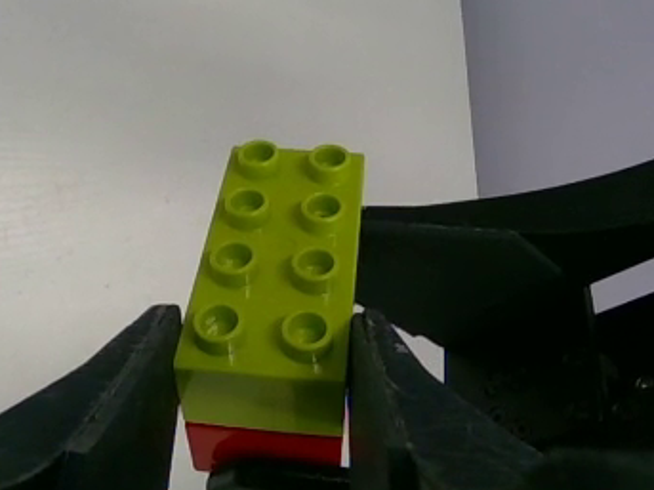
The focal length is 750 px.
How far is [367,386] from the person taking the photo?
0.348 ft

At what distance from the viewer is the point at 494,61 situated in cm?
75.1

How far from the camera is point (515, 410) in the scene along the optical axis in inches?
8.17

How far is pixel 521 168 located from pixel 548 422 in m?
0.578

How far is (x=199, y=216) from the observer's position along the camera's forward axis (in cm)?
44.1

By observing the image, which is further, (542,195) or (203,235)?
(203,235)

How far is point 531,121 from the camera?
0.737m

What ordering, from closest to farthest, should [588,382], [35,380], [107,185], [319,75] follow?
[588,382], [35,380], [107,185], [319,75]

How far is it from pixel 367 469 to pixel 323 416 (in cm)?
4.2

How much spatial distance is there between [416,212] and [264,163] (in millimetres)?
49

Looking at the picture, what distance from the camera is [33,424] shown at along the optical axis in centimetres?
8.7

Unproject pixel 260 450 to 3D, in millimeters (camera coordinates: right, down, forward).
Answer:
(-13, 41, 148)

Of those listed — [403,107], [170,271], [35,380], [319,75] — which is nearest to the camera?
[35,380]

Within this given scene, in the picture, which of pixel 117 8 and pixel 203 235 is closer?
pixel 117 8

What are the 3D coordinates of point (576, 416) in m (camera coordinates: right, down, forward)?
(0.063, 0.044, 0.193)

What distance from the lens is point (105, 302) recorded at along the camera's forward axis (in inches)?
15.14

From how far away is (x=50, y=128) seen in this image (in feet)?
1.189

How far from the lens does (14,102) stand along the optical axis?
347 millimetres

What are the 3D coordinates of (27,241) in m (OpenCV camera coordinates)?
(-0.144, -0.002, 0.349)

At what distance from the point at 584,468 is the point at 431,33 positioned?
0.678m

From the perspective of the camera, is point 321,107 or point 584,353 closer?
point 584,353

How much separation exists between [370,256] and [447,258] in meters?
0.020

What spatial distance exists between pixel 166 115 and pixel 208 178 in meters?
0.047
